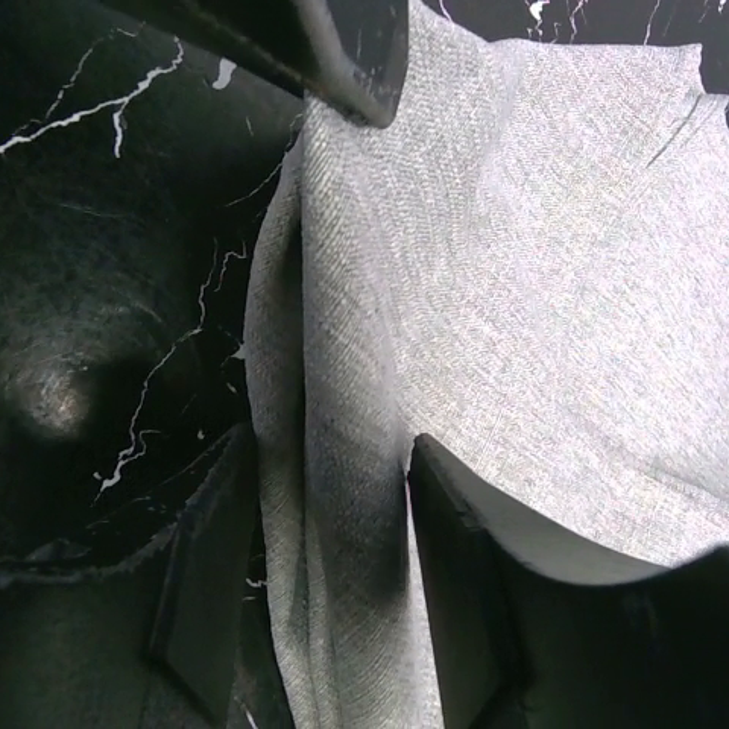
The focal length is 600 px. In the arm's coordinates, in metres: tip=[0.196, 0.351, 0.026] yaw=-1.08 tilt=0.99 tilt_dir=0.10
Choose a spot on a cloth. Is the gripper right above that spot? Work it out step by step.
Cloth: at (549, 274)
Where the gripper would land: (330, 448)
Offset right in the image ≈ 0.098 m
Offset up in the image ≈ 0.054 m
Image right, in the arm's axes = (cos(yaw), sin(yaw)) = (cos(-1.08), sin(-1.08)) = (0.471, -0.882)
Image up, in the arm's axes = (-sin(yaw), cos(yaw)) = (0.882, 0.471)
Move = offset right * image right + offset up * image up = 0.098 * (0.471, -0.882) + 0.054 * (0.882, 0.471) = (0.094, -0.061) m
Target = tip + move = (0.196, 0.351) + (0.094, -0.061) = (0.290, 0.290) m
Distance to move = sqrt(0.094^2 + (-0.061)^2) = 0.112 m
Lined up (within 0.02 m)? 0.112 >= 0.02, so no
